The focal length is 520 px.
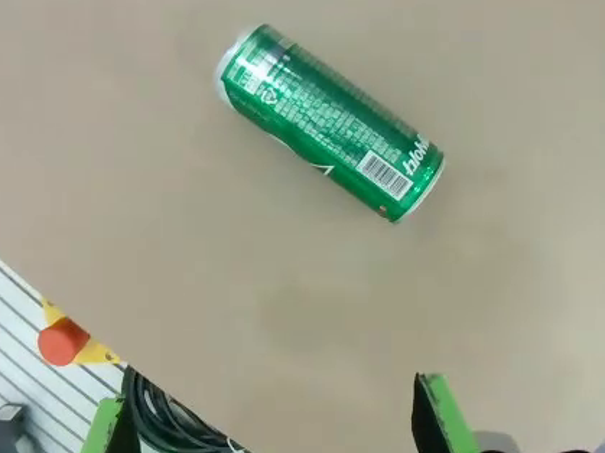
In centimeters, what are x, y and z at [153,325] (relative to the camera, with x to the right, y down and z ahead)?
(-10.6, 7.1, 36.0)

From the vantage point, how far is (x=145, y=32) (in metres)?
0.318

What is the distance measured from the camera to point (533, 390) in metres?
0.357

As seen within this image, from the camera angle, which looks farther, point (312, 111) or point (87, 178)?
point (87, 178)

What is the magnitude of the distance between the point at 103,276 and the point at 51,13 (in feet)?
0.632

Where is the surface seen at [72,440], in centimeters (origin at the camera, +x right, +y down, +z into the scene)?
(-26.9, 25.5, 54.2)

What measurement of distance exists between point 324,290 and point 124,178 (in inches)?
6.10

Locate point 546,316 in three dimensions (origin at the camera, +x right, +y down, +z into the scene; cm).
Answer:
(17.6, 6.4, 34.4)

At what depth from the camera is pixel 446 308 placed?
34.7 centimetres

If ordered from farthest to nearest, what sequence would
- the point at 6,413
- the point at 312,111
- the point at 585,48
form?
the point at 6,413 > the point at 585,48 > the point at 312,111

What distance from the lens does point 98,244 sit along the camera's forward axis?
0.349 metres

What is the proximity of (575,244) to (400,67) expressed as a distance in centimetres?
17.2

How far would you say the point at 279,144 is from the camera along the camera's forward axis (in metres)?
0.330

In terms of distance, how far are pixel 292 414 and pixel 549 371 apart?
19.6 centimetres

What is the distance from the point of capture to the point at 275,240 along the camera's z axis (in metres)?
0.343

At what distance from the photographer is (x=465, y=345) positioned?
0.352 metres

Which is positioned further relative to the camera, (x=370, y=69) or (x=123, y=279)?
(x=123, y=279)

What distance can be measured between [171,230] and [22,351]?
0.322 m

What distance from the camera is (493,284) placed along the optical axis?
342mm

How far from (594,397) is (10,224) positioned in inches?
18.55

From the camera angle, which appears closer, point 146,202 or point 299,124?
point 299,124

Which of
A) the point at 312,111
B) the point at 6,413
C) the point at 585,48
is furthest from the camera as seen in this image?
the point at 6,413

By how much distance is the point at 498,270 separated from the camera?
0.339 m
